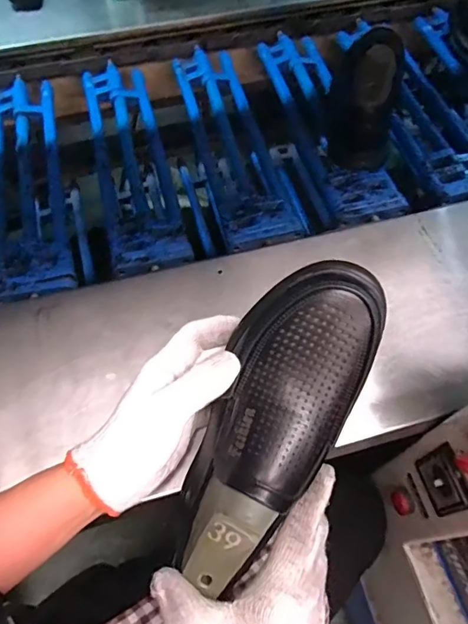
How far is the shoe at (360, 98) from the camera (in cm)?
63.0
